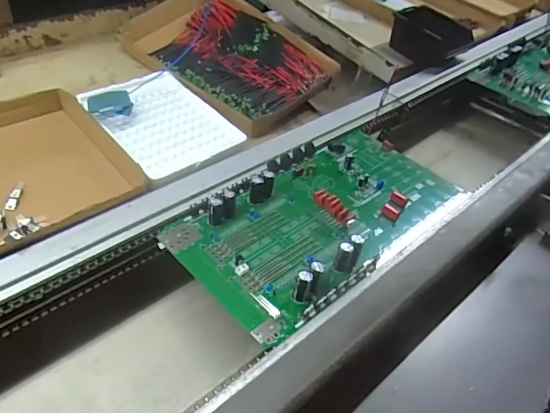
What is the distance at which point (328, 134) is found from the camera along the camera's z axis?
0.63m

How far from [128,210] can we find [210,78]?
0.948 ft

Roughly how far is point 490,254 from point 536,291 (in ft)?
0.20

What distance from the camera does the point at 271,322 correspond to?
423 mm

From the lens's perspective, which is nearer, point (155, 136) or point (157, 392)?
point (157, 392)

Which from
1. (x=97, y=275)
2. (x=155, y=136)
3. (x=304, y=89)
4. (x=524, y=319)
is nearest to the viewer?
(x=97, y=275)

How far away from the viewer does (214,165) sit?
22.33 inches

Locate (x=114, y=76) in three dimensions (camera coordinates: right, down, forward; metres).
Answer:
(-0.256, -0.207, 0.703)

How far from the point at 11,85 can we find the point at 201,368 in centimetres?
50.3

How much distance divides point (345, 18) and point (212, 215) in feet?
2.18

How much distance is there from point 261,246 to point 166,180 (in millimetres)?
146

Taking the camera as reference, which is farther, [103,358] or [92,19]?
[92,19]

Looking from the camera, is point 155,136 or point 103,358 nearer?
point 103,358

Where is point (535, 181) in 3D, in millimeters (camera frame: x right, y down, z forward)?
(341, -33, 623)

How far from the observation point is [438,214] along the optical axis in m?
0.56

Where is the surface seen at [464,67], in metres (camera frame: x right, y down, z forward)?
(0.352, -0.260, 0.873)

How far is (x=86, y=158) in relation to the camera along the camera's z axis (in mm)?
598

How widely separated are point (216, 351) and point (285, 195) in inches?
7.87

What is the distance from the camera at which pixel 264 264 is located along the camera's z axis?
1.552 feet

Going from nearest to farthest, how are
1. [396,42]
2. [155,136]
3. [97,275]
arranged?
[97,275] < [155,136] < [396,42]

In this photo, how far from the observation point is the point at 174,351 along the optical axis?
0.50 meters

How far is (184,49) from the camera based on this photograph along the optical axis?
732 mm

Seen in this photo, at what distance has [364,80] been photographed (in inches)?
34.79
